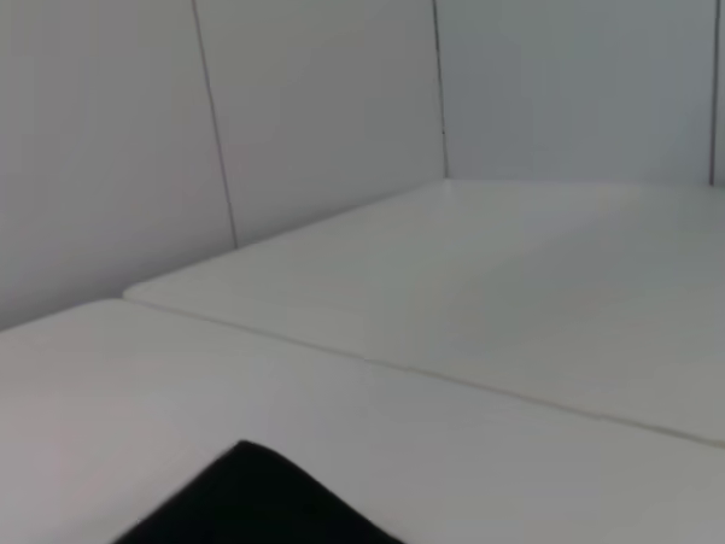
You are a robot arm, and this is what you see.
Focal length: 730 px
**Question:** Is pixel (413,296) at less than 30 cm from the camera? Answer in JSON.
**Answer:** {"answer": false}

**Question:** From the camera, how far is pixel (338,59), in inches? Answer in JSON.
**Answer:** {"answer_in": 38.7}

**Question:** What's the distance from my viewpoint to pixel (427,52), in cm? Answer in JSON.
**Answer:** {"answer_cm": 109.0}

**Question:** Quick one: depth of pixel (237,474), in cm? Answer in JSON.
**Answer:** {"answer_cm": 39.4}

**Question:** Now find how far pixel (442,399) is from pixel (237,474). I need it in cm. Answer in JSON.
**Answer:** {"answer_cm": 13.3}

